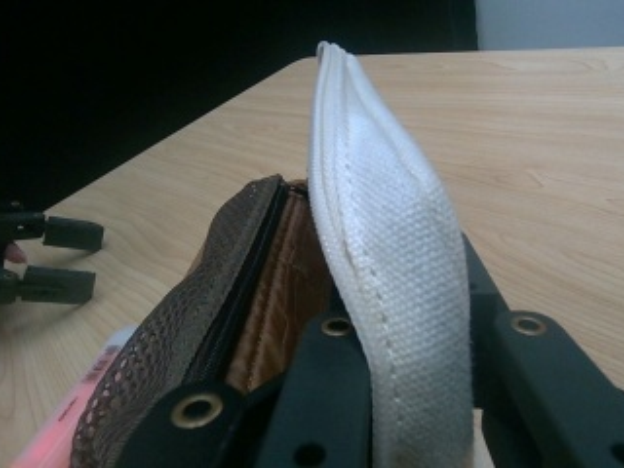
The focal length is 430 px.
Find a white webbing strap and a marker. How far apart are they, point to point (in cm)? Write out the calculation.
White webbing strap: at (383, 209), depth ≈ 7.3 cm
Marker: at (49, 445), depth ≈ 20.3 cm
Offset across the image ≈ 19.0 cm
Depth offset = 20.3 - 7.3 = 13.0 cm
Total distance = sqrt(offset across the image^2 + depth offset^2) = sqrt(19.0^2 + 13.0^2) = 23.0 cm
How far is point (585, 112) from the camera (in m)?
0.311
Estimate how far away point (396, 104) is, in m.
0.421
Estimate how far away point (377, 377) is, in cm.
6.6
